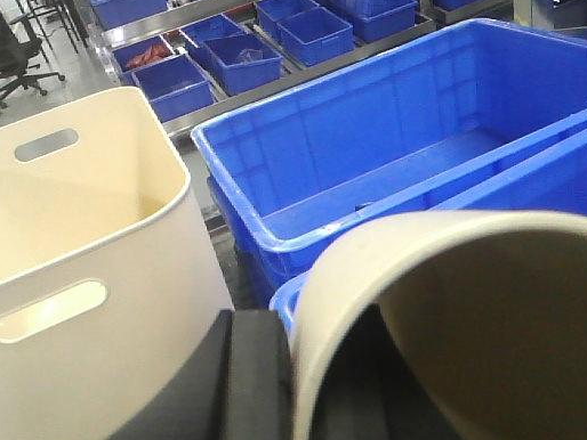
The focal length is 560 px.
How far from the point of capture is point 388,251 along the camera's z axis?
0.332 ft

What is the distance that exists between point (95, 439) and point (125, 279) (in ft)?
0.504

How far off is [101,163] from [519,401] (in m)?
0.627

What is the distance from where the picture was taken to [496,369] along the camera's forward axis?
0.517 ft

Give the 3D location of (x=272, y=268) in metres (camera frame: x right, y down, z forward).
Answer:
(-0.017, 0.040, 0.467)

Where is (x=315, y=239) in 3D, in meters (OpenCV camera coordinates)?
(0.018, 0.015, 0.434)

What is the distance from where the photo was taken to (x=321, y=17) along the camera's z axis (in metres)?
3.368

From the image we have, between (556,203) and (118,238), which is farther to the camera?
(556,203)

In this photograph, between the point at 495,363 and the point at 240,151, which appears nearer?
the point at 495,363

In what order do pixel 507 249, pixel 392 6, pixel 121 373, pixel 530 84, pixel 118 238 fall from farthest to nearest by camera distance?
1. pixel 392 6
2. pixel 530 84
3. pixel 121 373
4. pixel 118 238
5. pixel 507 249

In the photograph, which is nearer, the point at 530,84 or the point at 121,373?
the point at 121,373

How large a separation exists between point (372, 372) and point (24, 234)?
2.259ft

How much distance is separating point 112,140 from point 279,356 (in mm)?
630

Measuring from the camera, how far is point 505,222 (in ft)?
0.300

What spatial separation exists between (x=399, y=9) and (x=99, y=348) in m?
3.173

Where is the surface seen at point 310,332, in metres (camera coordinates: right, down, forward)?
(0.003, 0.021, 0.108)

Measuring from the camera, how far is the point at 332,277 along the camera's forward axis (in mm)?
120

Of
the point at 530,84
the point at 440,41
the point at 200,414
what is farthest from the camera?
the point at 440,41

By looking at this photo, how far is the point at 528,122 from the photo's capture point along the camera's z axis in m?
0.729

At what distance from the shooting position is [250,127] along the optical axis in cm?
70.0

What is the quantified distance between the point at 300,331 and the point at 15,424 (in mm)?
396

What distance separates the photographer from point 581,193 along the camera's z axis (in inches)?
18.59

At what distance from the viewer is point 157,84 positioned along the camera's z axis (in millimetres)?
3141
